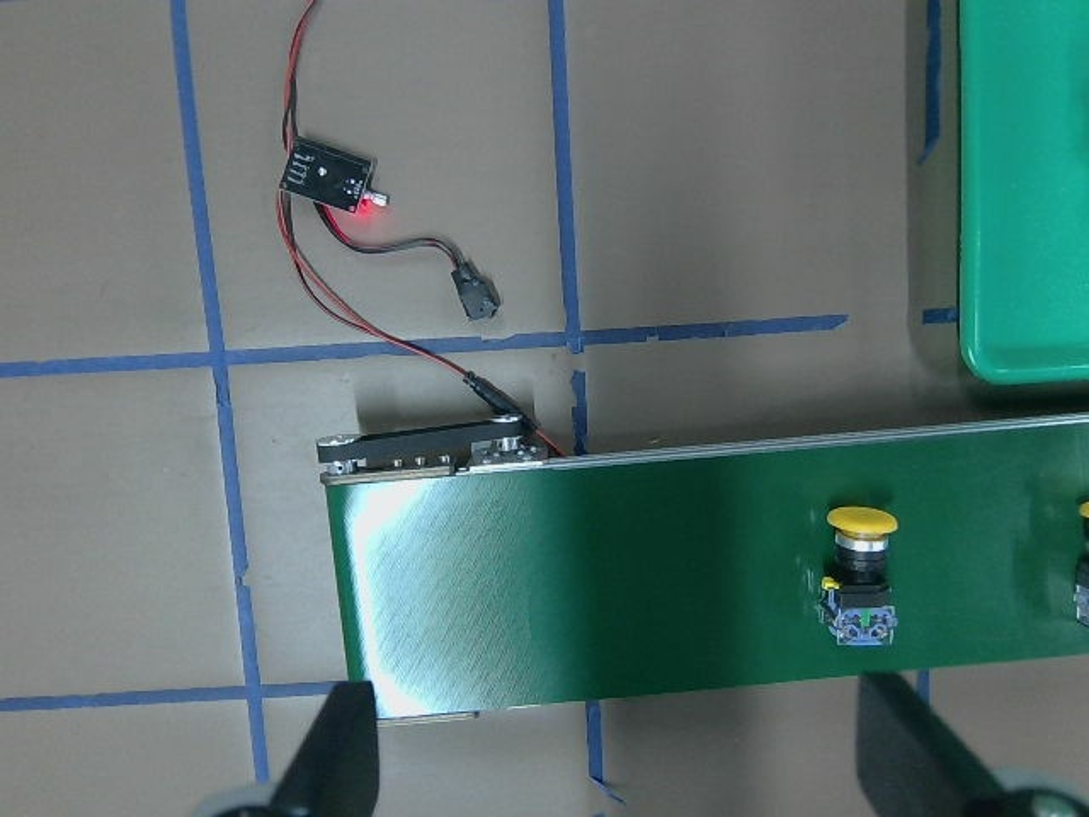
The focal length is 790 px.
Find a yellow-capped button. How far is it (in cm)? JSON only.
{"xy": [856, 519], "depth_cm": 47.0}
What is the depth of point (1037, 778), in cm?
57.9
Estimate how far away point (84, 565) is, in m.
0.546
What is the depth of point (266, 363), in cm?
53.0
